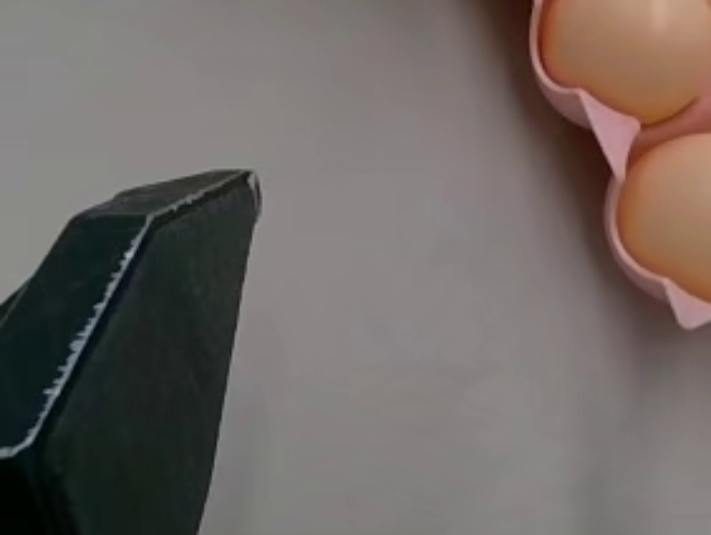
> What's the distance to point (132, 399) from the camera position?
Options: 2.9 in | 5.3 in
2.9 in
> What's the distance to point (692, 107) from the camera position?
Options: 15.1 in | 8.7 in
8.7 in
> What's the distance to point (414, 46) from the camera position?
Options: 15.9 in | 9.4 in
9.4 in
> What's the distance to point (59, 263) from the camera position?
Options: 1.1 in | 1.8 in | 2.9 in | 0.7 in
2.9 in
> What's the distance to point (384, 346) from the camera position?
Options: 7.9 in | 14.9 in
7.9 in
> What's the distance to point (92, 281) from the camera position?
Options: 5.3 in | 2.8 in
2.8 in
